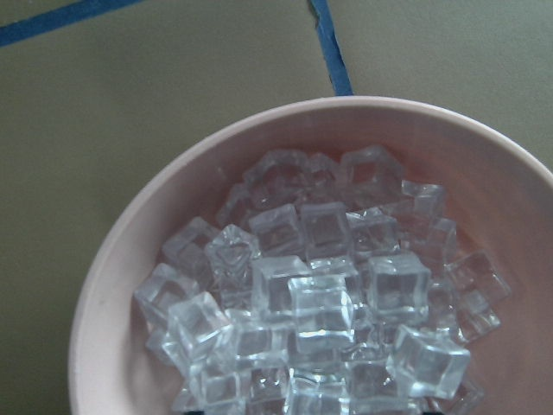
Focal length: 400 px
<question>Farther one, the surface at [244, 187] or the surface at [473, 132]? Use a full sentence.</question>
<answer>Looking at the surface at [244, 187] and the surface at [473, 132], the one further back is the surface at [244, 187].</answer>
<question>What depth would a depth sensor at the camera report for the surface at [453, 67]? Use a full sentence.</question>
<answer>From where the picture was taken, the surface at [453, 67] is about 9.1 in away.</answer>
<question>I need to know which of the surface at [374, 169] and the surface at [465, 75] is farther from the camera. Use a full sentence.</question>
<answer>As for the surface at [374, 169] and the surface at [465, 75], the farther away is the surface at [465, 75].</answer>
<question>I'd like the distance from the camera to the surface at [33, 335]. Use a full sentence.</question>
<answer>From the lens, the surface at [33, 335] is about 9.4 in away.</answer>
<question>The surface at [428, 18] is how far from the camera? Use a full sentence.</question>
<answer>The distance between the lens and the surface at [428, 18] is 9.0 in.</answer>
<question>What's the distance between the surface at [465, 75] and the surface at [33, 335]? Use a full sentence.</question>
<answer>As the crow flies, the surface at [465, 75] to the surface at [33, 335] is 11.8 in.</answer>
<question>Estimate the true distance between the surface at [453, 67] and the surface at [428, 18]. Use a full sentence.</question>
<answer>The distance of the surface at [453, 67] from the surface at [428, 18] is about 1.2 in.</answer>
